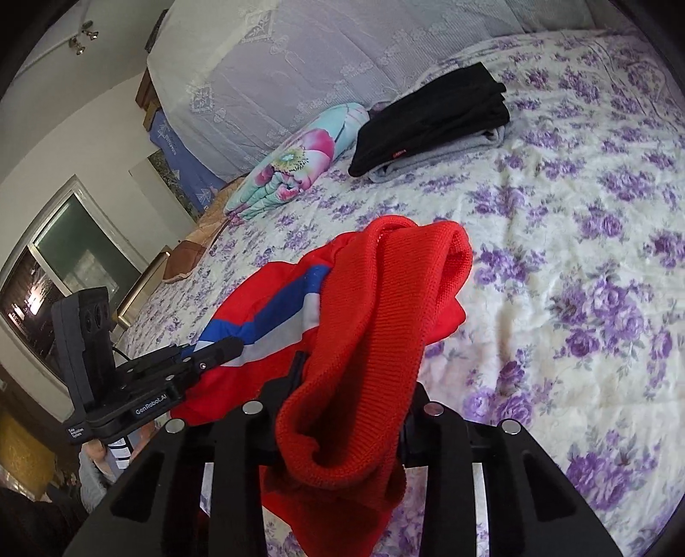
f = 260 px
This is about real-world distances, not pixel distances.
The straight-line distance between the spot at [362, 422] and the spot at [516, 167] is 31 cm.
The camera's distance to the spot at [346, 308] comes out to 9 cm.
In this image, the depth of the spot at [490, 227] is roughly 20 cm.
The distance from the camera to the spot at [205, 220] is 91 cm.
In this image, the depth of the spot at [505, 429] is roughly 6 cm.
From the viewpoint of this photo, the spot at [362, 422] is 7 cm away.
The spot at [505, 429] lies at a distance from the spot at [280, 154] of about 70 cm.
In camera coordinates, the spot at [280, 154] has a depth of 60 cm.
